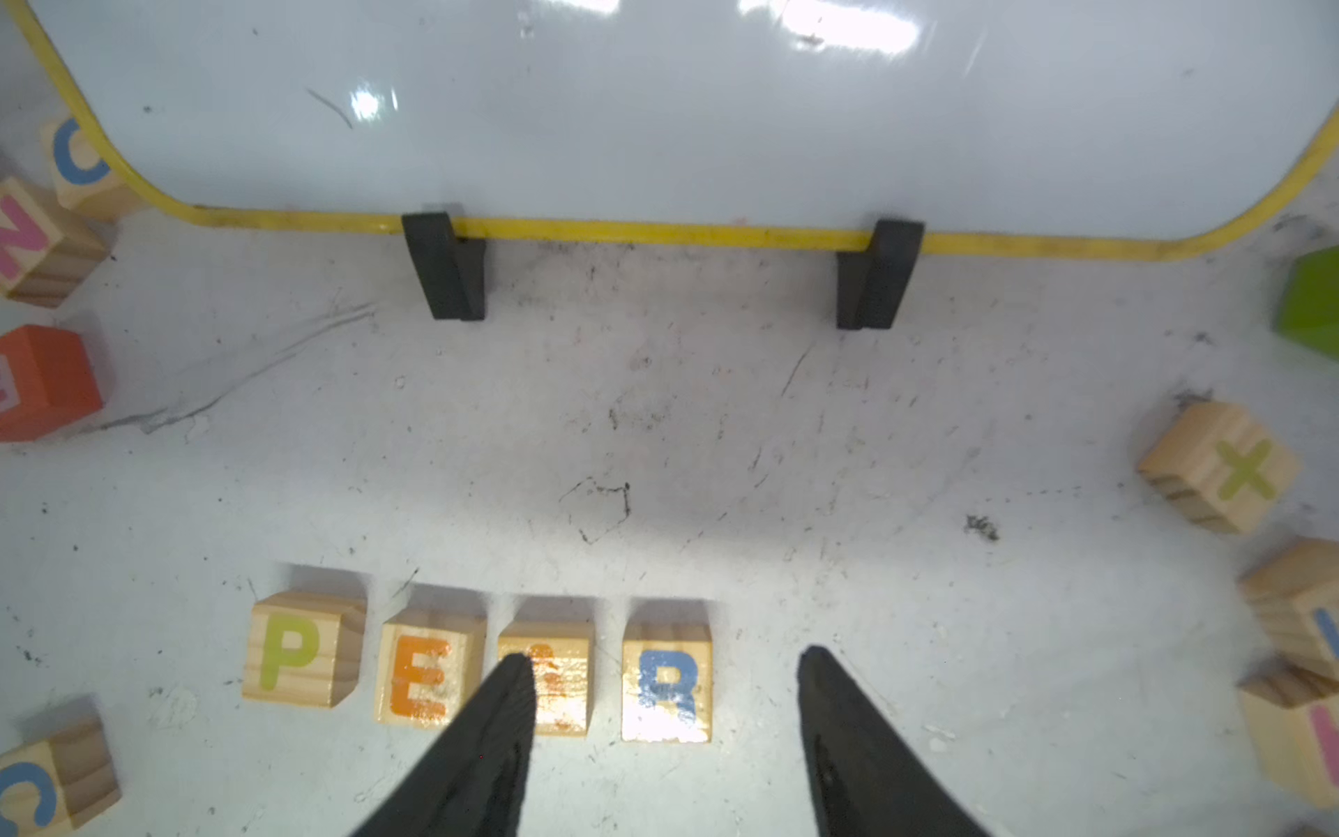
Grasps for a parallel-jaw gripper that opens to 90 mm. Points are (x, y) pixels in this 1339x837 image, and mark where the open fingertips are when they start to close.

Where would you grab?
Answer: [[432, 762], [445, 561]]

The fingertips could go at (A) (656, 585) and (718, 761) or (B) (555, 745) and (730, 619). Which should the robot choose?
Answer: A

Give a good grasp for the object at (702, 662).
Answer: [[663, 760], [673, 597]]

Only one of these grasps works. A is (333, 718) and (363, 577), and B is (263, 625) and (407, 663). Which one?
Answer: A

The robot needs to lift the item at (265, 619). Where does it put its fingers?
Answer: [[307, 741], [326, 541]]

